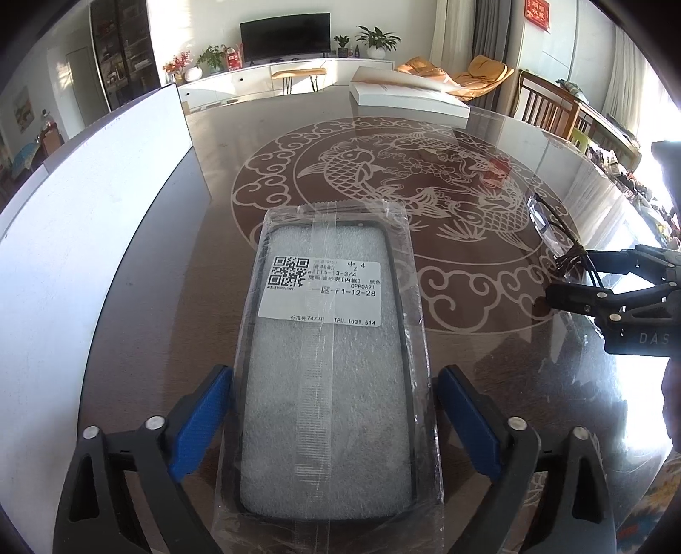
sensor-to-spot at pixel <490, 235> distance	18 centimeters
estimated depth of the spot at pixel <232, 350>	13 centimeters
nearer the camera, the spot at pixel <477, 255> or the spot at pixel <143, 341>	The spot at pixel <143, 341>
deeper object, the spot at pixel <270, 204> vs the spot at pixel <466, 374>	The spot at pixel <270, 204>
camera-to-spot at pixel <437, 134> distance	29 centimeters
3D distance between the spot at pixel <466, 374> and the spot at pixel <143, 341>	19 centimeters
